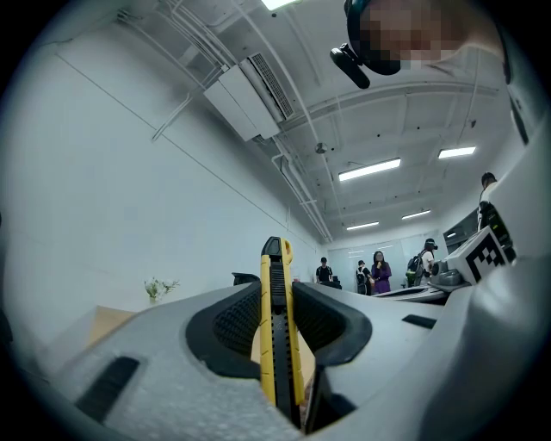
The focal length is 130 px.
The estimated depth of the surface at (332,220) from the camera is 5.19 m.
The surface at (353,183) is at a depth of 3.45 m.
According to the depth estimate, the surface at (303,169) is 2.67 m from the camera.
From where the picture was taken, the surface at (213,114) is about 1.43 m away.
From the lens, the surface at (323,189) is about 3.86 m away.
